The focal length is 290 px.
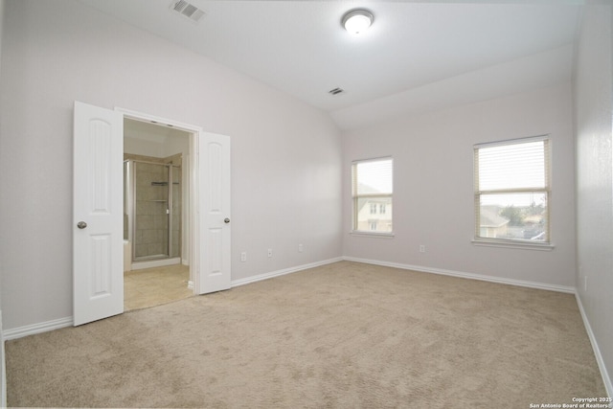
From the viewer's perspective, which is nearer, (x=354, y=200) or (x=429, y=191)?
(x=429, y=191)

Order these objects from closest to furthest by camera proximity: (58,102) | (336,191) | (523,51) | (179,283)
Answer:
(58,102), (523,51), (179,283), (336,191)

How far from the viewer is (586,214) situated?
2.49 metres

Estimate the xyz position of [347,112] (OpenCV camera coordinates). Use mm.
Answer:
(762, -1720, 5418)

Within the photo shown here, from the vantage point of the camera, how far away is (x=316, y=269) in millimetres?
4957

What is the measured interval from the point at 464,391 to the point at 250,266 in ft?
9.86

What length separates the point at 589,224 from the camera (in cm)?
233

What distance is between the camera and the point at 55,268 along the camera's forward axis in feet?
8.26

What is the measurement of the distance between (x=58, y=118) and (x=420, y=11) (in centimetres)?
343

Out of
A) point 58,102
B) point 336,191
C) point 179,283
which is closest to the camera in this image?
point 58,102

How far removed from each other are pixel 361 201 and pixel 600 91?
406cm

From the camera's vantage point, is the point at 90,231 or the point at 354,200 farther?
the point at 354,200

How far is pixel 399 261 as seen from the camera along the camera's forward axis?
5090 mm

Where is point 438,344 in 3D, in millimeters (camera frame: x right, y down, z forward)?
(1016, 1079, 2234)

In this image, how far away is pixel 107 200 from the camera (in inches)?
108

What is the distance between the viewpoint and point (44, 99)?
2.49 metres

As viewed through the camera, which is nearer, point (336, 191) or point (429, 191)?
point (429, 191)

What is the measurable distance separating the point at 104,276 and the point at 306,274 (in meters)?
2.70

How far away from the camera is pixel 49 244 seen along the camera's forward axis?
2.49 m

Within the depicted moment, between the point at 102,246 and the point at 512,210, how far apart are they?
5.03 m

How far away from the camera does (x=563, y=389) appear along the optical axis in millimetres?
1687

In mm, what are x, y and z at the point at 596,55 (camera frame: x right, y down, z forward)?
(1931, -996, 1930)

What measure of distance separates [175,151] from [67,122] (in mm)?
3122
